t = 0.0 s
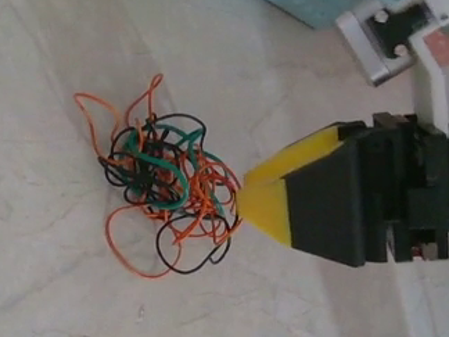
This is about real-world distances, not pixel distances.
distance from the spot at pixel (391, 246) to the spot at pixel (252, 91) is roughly 19.8cm
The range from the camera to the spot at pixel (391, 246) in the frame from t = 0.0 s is 26.9cm.
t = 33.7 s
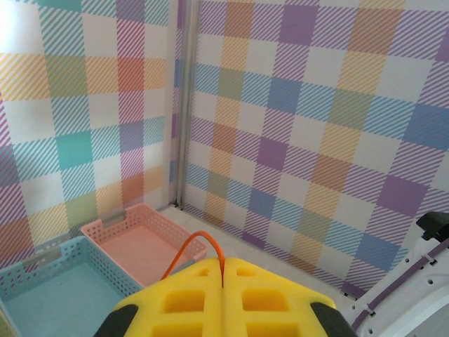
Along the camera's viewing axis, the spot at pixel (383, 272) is 74.2cm out.
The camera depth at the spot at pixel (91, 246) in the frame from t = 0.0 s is 31.1cm.
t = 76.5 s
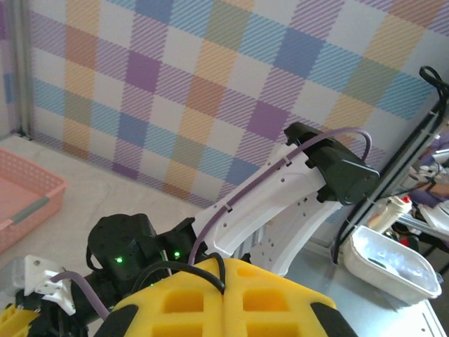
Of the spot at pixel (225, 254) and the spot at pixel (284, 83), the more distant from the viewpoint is the spot at pixel (284, 83).
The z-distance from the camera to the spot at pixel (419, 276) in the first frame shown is 58.9cm.
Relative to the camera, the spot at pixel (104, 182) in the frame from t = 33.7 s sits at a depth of 78.6cm.
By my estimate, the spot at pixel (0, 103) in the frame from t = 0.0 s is 28.2cm from the camera.
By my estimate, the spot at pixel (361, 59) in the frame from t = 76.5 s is 60.6cm from the camera.
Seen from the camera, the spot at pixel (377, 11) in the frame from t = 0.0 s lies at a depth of 26.0cm.
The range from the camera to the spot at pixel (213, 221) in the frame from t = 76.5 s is 36.2cm.
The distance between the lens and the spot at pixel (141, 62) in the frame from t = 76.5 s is 70.5cm.
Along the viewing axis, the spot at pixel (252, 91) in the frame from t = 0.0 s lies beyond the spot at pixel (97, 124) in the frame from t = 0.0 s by 10.7cm.
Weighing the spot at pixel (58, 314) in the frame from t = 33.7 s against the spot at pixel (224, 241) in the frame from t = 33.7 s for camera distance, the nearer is the spot at pixel (58, 314) in the frame from t = 33.7 s.
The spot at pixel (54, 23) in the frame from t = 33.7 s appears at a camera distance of 55.4cm.
